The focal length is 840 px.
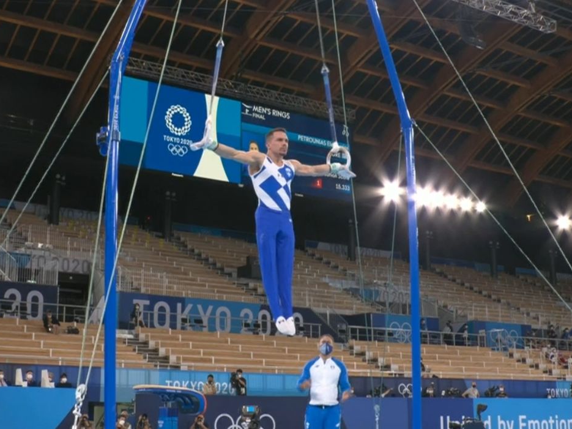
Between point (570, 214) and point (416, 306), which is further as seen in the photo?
point (570, 214)

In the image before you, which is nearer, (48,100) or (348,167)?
(348,167)

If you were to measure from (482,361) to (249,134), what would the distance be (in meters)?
10.7

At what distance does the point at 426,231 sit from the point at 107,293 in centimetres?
3160

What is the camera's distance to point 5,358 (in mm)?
17231

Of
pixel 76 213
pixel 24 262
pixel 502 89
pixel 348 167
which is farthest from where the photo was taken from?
pixel 502 89

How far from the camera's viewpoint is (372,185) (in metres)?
33.6

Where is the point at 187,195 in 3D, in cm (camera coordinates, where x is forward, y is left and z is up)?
(3225, 378, 73)

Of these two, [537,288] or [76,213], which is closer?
[76,213]

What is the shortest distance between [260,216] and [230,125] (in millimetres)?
16306

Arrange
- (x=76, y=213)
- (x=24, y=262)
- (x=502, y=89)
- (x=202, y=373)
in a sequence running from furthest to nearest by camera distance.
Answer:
(x=502, y=89) → (x=76, y=213) → (x=24, y=262) → (x=202, y=373)

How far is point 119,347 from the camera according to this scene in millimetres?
20532

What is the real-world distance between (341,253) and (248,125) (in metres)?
13.6

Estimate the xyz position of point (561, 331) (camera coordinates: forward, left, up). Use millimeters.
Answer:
(34681, -11248, -4766)

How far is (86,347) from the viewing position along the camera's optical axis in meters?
19.0

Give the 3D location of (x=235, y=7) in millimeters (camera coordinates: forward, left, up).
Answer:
(27542, 1664, 6773)

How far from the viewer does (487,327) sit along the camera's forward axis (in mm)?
31478

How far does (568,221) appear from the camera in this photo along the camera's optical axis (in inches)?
1594

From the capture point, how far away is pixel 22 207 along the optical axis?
28.3 meters

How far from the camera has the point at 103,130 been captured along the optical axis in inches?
302

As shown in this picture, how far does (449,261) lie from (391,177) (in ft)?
24.7

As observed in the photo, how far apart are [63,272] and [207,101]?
7.09 meters

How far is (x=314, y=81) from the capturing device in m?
31.7
